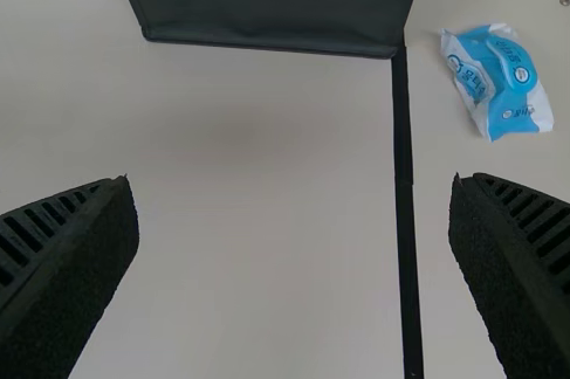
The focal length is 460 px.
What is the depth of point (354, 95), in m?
0.512
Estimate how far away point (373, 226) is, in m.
0.449
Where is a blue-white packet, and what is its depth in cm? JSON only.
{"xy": [496, 81], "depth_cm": 46.6}
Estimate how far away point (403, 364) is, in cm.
39.8
